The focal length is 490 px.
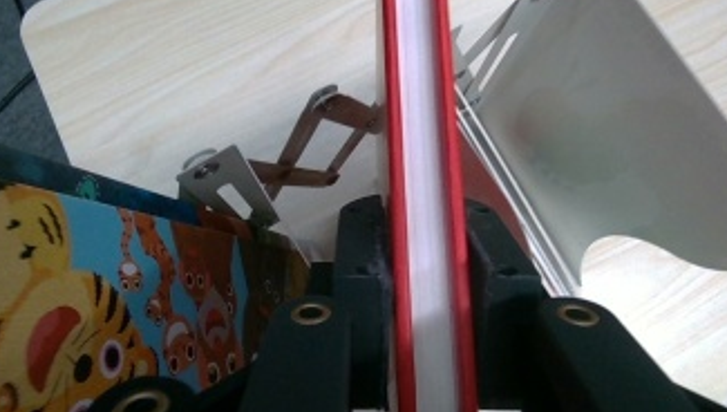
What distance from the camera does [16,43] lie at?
1.013m

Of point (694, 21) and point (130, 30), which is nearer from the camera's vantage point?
point (130, 30)

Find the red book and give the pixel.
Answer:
(423, 160)

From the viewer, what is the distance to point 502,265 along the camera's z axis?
0.260 ft

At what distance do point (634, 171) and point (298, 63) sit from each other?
0.748ft

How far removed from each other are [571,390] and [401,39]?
0.065 metres

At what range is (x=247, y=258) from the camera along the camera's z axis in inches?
8.00

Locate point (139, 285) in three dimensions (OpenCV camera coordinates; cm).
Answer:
(-5.9, 2.1, 12.8)

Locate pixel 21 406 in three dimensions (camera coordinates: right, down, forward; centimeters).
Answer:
(-6.0, 3.5, 8.6)

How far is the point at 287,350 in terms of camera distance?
6.4cm

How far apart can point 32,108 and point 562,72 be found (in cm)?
109.2

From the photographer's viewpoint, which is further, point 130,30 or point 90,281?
point 130,30

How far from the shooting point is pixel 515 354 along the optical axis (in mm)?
78

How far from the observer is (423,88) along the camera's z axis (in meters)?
0.088

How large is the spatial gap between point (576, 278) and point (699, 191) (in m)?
0.142

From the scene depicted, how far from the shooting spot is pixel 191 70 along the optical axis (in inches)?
13.35

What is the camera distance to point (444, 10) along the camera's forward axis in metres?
0.091
